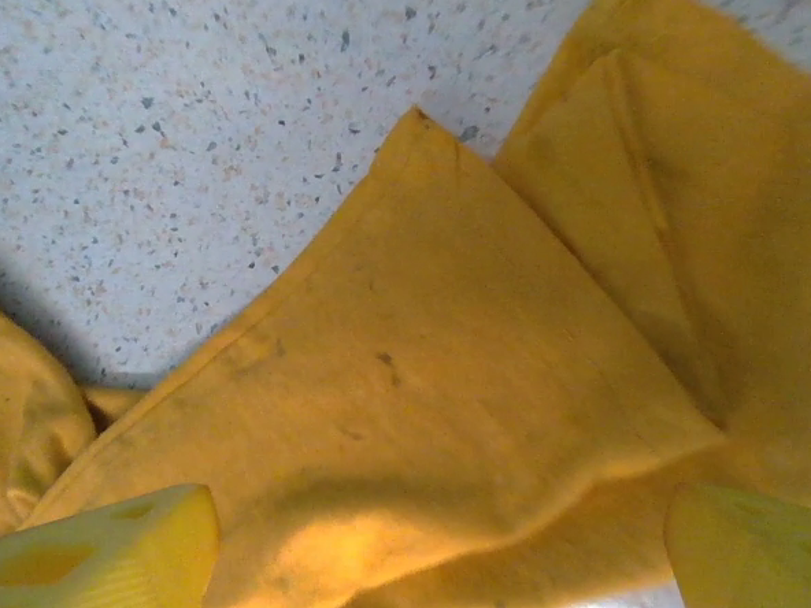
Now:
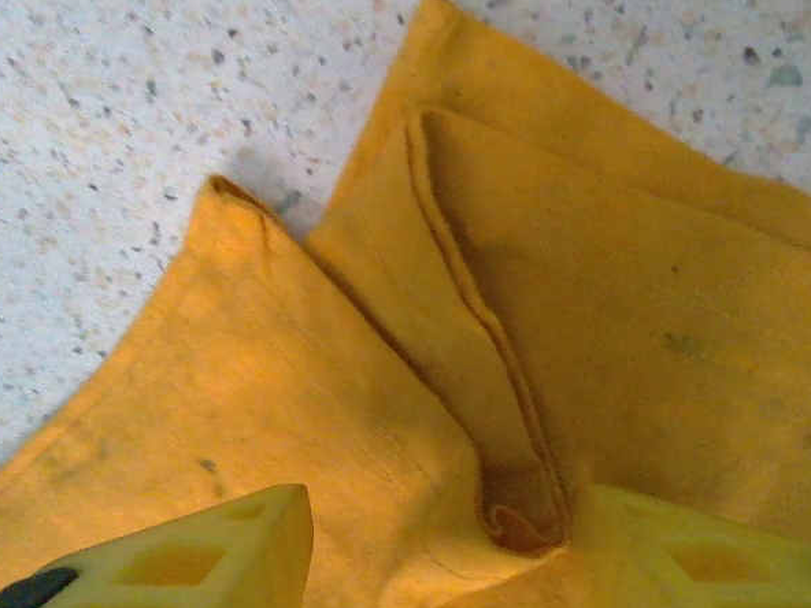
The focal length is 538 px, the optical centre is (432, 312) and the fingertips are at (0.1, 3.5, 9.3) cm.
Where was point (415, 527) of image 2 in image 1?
[582, 414]
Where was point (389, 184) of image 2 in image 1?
[585, 111]
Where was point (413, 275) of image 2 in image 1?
[598, 188]
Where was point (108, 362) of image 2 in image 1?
[285, 274]
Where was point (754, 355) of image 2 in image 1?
out of view
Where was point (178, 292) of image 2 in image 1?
[361, 211]
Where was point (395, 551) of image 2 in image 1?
[562, 436]
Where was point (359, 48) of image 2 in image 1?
[540, 7]
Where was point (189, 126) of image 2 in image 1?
[378, 71]
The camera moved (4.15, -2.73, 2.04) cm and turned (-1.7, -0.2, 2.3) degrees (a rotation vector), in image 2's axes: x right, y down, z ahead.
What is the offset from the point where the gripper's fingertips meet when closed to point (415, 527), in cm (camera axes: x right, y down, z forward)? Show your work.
Same point in image 1: (582, 414)
Lens distortion: small
Corrected for the turn = (582, 414) rotated by (1.7, 0.2, -2.3) degrees = (587, 392)
Parallax in x = 587 − 415 = 172 px
Pixels from centre = 587 − 432 = 155 px
Depth = (focal length × move right − pixels from centre × move ahead) / parallax = (538 × 4.15 − 155 × 2.04) / 172 = (2232.7 − 316.2) / 172 = 1916.5 / 172 = 11.1 cm
Right of the camera = (x − centre x) × depth / focal length = (415 − 432) × 11.1 / 538 = -0.4 cm
Down from the camera = (y − centre y) × depth / focal length = (527 − 312) × 11.1 / 538 = 4.4 cm
Offset = (right, down, depth) − fingertips = (-0.4, 4.4, 11.1) − (0.1, 3.5, 9.3) = (-0.5, 0.9, 1.8) cm
If I closed now, would that point be between the fingertips? maybe
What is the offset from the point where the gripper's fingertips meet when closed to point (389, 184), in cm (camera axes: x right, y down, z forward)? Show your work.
Same point in image 1: (585, 111)
Lens distortion: small
Corrected for the turn = (585, 111) rotated by (1.7, 0.2, -2.3) degrees = (580, 86)
Parallax in x = 580 − 389 = 191 px
Pixels from centre = 580 − 432 = 148 px
Depth = (focal length × move right − pixels from centre × move ahead) / parallax = (538 × 4.15 − 148 × 2.04) / 191 = (2232.7 − 301.92) / 191 = 1930.78 / 191 = 10.1 cm
Right of the camera = (x − centre x) × depth / focal length = (389 − 432) × 10.1 / 538 = -0.8 cm
Down from the camera = (y − centre y) × depth / focal length = (184 − 312) × 10.1 / 538 = -2.4 cm
Offset = (right, down, depth) − fingertips = (-0.8, -2.4, 10.1) − (0.1, 3.5, 9.3) = (-0.9, -5.9, 0.8) cm
If I closed now, would that point be between the fingertips? no
